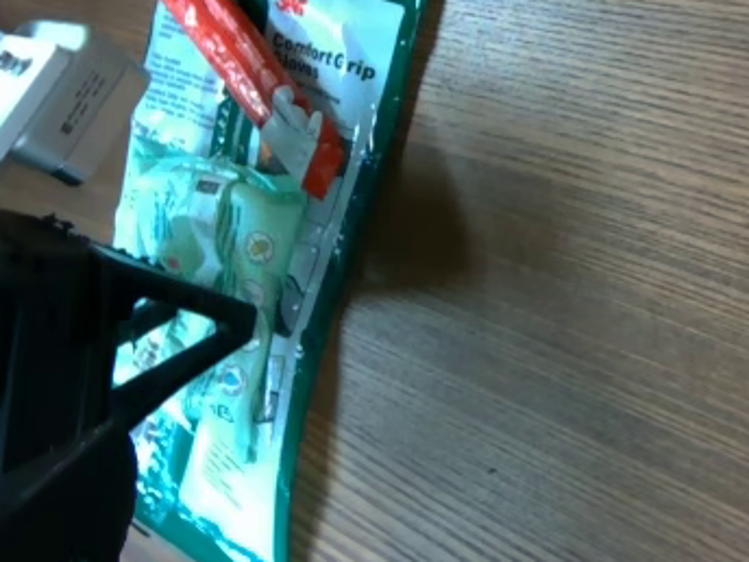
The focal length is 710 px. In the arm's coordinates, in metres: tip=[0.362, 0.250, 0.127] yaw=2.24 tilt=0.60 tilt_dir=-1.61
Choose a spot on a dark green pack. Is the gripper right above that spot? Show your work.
Dark green pack: at (364, 1)
Spot straight below the gripper: (683, 299)
Offset right in the image ≈ -0.111 m
Offset up in the image ≈ 0.100 m
Image right, in the arm's axes = (cos(yaw), sin(yaw)) = (cos(2.24), sin(2.24)) = (-0.620, 0.784)
Image up, in the arm's axes = (-sin(yaw), cos(yaw)) = (-0.784, -0.620)
Move = offset right * image right + offset up * image up = -0.111 * (-0.620, 0.784) + 0.100 * (-0.784, -0.620) = (-0.010, -0.149) m
Goal = tip + move = (0.362, 0.250) + (-0.010, -0.149) = (0.352, 0.101) m
Length of the move = sqrt((-0.010)^2 + (-0.149)^2) = 0.149 m
Lined up (within 0.02 m)? 0.149 >= 0.02, so no
